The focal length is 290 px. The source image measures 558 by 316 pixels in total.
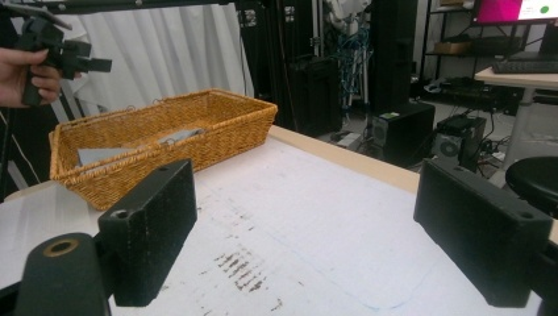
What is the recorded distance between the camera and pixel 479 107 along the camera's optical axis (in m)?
2.476

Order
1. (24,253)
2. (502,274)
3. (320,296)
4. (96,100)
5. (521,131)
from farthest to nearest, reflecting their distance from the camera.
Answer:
(96,100) → (521,131) → (24,253) → (320,296) → (502,274)

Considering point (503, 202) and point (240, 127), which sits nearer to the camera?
point (503, 202)

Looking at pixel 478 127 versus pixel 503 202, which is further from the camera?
pixel 478 127

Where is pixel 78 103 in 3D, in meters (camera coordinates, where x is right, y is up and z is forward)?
(-1.165, 0.313, 1.650)

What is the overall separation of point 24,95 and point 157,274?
60.3 centimetres

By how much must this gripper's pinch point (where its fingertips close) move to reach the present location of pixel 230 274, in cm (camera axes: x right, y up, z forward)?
(-6.3, -12.6, 21.0)

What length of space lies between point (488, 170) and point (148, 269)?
1.912 metres

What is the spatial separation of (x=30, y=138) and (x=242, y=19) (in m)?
1.459

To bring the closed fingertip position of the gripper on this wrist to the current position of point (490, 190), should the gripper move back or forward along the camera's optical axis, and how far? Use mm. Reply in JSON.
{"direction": "back", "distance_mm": 38}

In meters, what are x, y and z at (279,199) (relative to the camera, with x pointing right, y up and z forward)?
(0.002, -0.066, 0.445)

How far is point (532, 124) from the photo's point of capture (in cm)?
139.3

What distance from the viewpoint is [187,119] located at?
2.659ft

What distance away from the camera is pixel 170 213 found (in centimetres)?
7.8

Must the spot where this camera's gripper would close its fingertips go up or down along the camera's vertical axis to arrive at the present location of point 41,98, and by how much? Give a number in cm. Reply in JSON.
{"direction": "up", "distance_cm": 11.2}

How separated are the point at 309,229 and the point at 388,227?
0.330ft

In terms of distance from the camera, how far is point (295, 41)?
7.604ft

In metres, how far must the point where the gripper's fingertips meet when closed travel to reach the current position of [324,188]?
0.356

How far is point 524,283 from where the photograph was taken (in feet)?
0.223

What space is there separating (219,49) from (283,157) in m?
1.593

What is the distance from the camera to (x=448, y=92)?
2.653 meters

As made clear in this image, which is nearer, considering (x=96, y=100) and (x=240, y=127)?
(x=240, y=127)

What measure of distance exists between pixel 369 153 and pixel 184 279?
1.581 metres

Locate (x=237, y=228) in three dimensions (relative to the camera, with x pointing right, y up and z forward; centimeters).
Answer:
(-5.6, -9.8, 39.3)

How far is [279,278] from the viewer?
310mm

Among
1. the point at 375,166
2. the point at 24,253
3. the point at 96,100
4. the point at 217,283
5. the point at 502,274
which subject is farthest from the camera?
the point at 96,100

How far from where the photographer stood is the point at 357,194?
0.436 m
